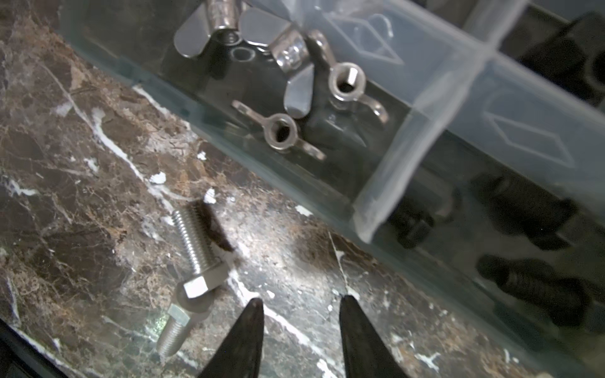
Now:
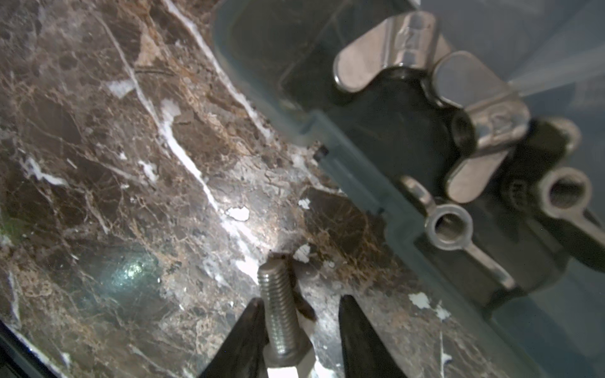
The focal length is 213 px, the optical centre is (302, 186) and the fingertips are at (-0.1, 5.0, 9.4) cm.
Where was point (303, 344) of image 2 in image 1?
[216, 262]
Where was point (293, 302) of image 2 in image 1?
[206, 235]
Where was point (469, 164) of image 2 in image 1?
[291, 85]
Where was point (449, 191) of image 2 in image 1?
[285, 109]
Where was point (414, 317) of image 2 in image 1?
[305, 225]
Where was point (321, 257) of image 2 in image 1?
[223, 195]
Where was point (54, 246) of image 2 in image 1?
[36, 246]
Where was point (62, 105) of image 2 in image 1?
[27, 133]
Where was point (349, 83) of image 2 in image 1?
[188, 52]
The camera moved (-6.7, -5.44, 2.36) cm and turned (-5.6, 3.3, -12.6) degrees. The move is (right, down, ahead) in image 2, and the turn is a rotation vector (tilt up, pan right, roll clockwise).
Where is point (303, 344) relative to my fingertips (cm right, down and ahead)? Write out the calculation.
In image 1: (216, 262)
Lens distortion: small
With the camera's turn undone = (216, 262) rotated by (5.6, -3.3, 12.6) degrees = (191, 219)
Shift in y = 219 − 344 = -125 px
Pixels from centre = 219 − 186 = 33 px
Depth = (focal length × move down − pixels from centre × move ahead) / shift = (213 × (-5.44) − 33 × 2.36) / (-125) = (-1158.72 − 77.88) / (-125) = -1236.6 / (-125) = 9.9 cm
Right of the camera ≈ 0.0 cm
Down from the camera ≈ 6.9 cm
From the fingertips = (right, down, depth) − fingertips = (0.0, 6.9, 9.9) − (-0.1, 5.0, 9.4) = (0.1, 1.9, 0.5) cm
Between the fingers? no
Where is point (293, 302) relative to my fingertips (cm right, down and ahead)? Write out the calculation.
In image 1: (206, 235)
Lens distortion: small
With the camera's turn undone = (206, 235) rotated by (5.6, -3.3, 12.6) degrees = (186, 191)
Shift in y = 191 − 302 = -111 px
Pixels from centre = 191 − 186 = 5 px
Depth = (focal length × move down − pixels from centre × move ahead) / shift = (213 × (-5.44) − 5 × 2.36) / (-111) = (-1158.72 − 11.8) / (-111) = -1170.52 / (-111) = 10.5 cm
Right of the camera ≈ -0.4 cm
Down from the camera ≈ 5.3 cm
From the fingertips = (right, down, depth) − fingertips = (-0.4, 5.3, 10.5) − (-0.1, 5.0, 9.4) = (-0.3, 0.3, 1.1) cm
Between the fingers? maybe
